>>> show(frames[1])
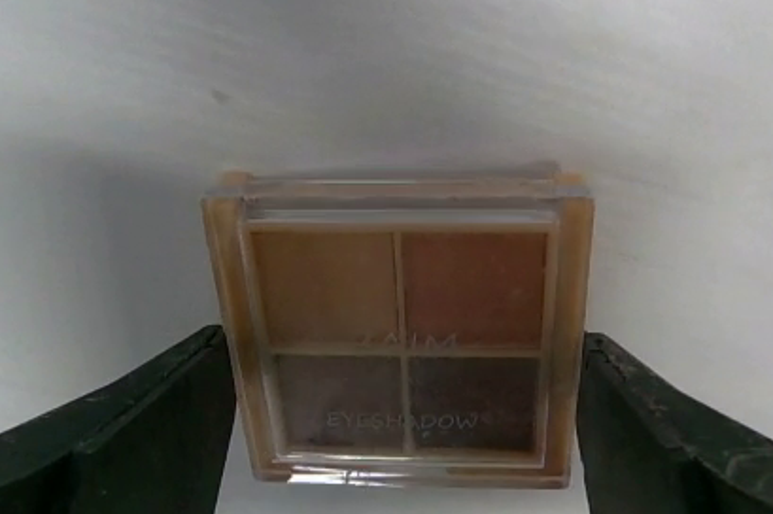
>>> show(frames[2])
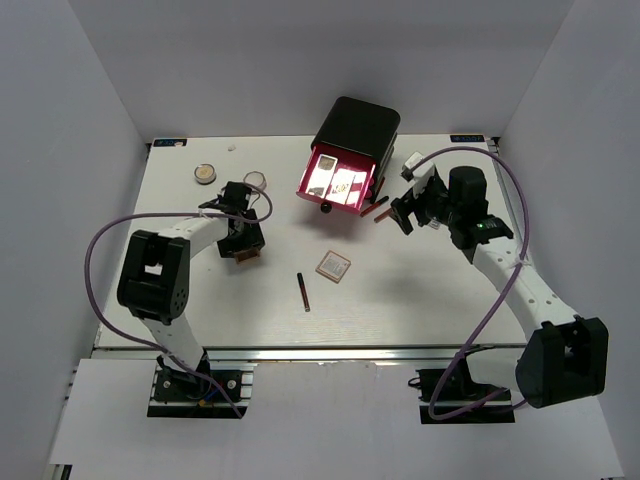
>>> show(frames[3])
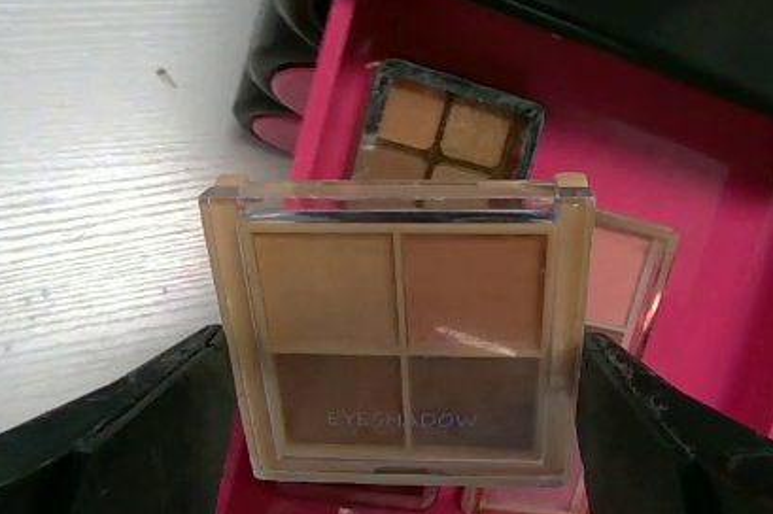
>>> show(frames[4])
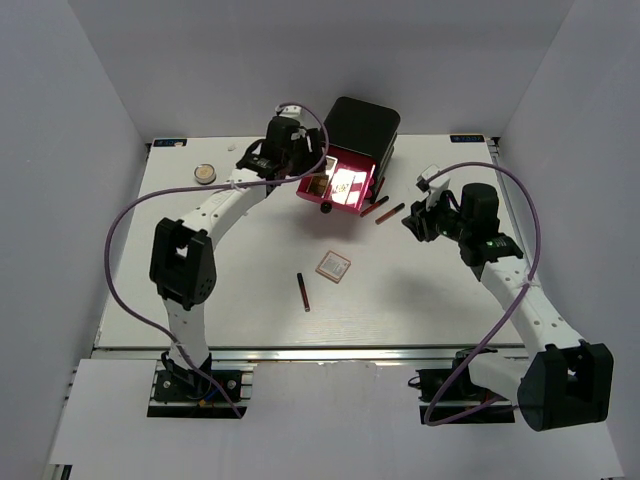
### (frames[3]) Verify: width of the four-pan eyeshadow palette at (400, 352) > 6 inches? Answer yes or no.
no

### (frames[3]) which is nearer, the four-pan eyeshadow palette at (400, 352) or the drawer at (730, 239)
the four-pan eyeshadow palette

